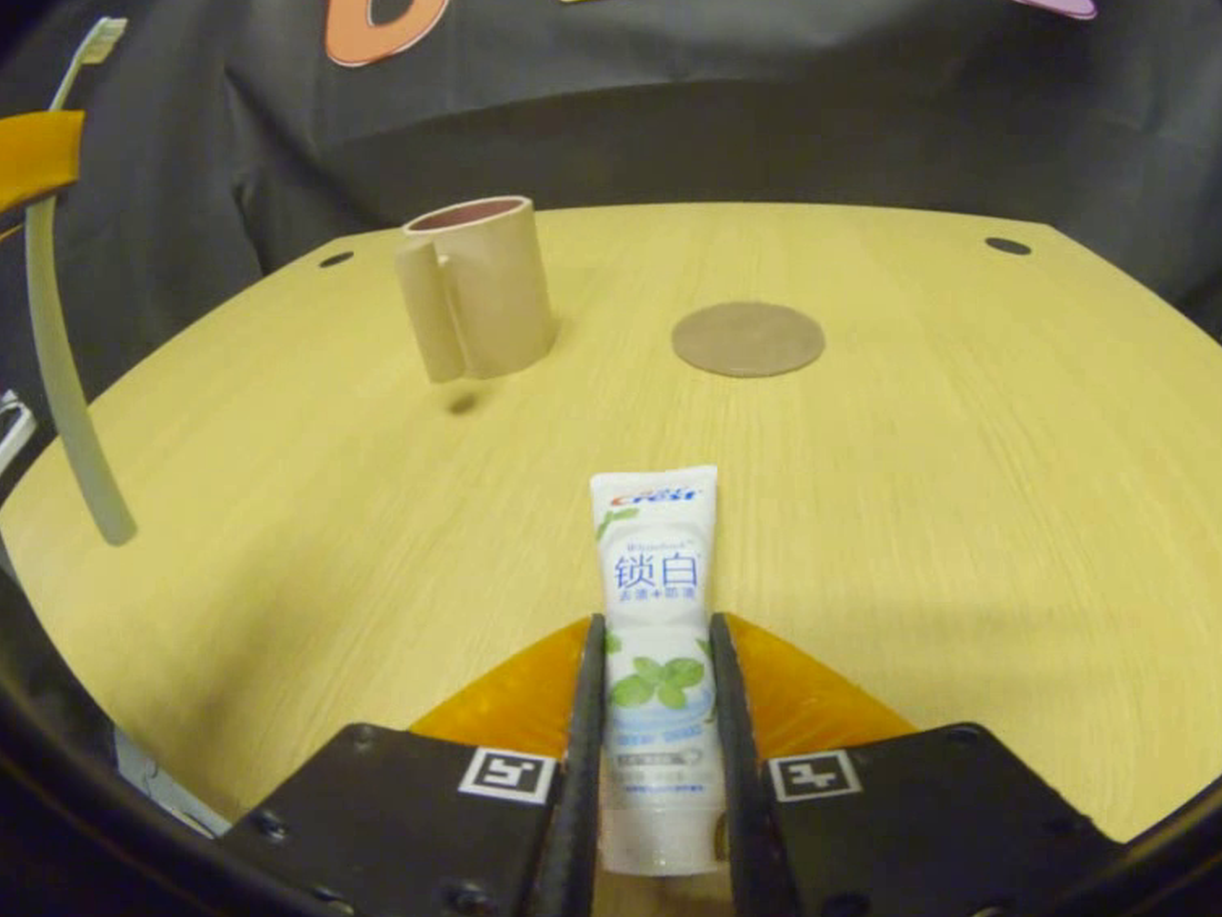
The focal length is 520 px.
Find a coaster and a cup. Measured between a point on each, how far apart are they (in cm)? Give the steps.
Coaster: pixel (748, 338), depth ≈ 31.7 cm
Cup: pixel (473, 284), depth ≈ 25.9 cm
Difference across the image ≈ 15.6 cm
Depth difference = 31.7 − 25.9 = 5.8 cm
Distance = √(difference across the image² + depth difference²) = √(15.6² + 5.8²) = 16.6 cm
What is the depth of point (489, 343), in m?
0.285
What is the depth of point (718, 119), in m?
0.555
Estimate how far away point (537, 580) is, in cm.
17.5
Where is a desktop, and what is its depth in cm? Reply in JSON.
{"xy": [1006, 477], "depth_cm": 19.5}
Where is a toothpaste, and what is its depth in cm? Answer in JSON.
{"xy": [653, 611], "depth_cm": 12.7}
